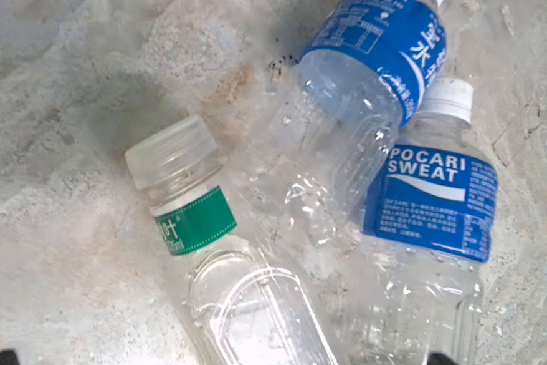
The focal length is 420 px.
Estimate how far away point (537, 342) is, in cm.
29.0
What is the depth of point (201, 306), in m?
0.17
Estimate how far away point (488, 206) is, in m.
0.21
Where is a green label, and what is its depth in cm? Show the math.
Pixel: (202, 221)
Opposite edges: (164, 239), (229, 207)
Size in pixels = √((229 − 164)² + (239 − 207)²) = 72 px
Actual size ≈ 3.1 cm
Depth = focal length × actual size ÷ size in pixels = 420 × 3.1 ÷ 72 = 18.1 cm
